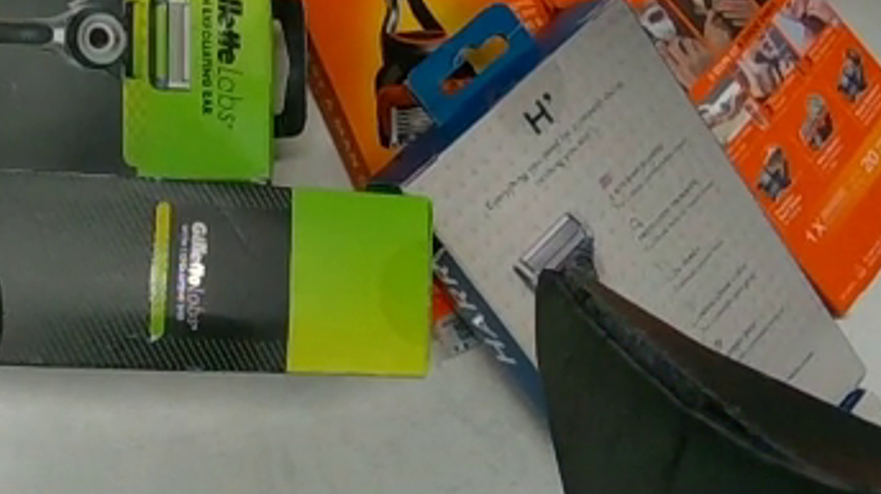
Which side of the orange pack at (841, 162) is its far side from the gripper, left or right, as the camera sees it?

right

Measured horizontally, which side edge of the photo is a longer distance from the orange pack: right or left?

left

